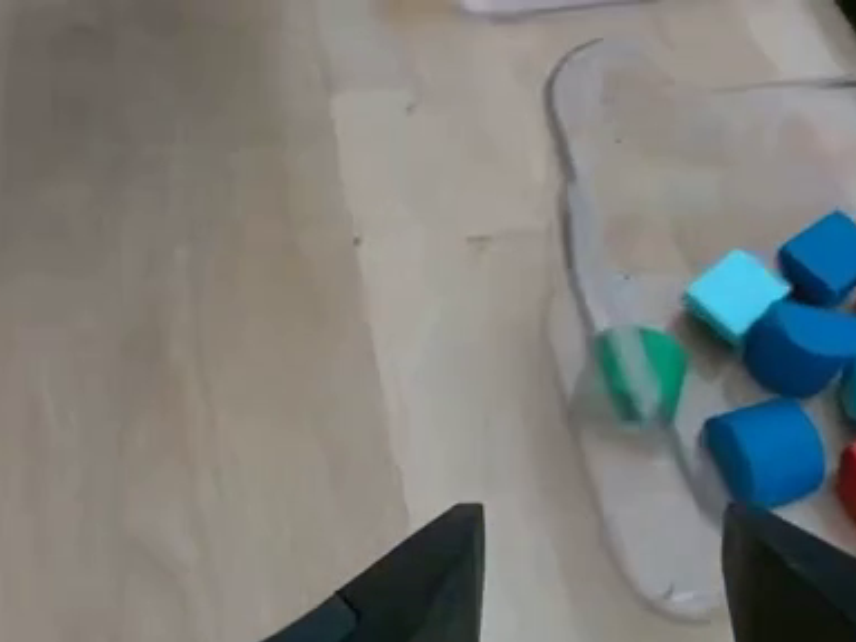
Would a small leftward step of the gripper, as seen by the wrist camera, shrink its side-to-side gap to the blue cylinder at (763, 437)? no
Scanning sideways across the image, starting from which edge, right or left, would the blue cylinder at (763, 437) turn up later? left
